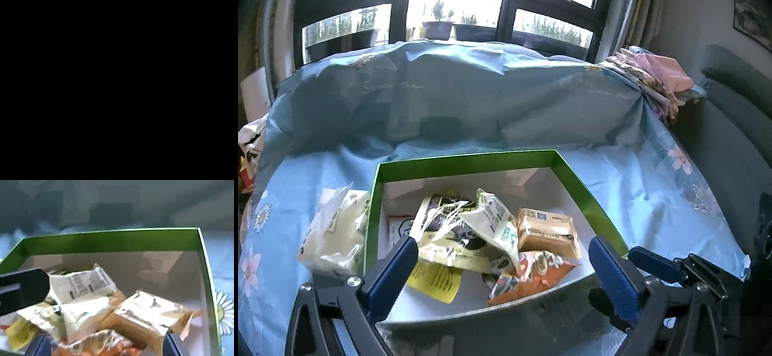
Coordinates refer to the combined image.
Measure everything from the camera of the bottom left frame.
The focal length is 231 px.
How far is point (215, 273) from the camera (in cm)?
30.4
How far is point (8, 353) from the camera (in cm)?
17.6
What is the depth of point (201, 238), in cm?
25.3
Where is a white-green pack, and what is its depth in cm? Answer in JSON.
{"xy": [80, 283], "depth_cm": 24.0}
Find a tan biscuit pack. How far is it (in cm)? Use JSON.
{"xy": [147, 316], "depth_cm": 22.3}
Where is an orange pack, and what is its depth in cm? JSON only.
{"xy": [98, 351], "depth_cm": 18.5}
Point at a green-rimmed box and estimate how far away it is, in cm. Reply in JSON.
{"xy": [109, 236], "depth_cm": 31.1}
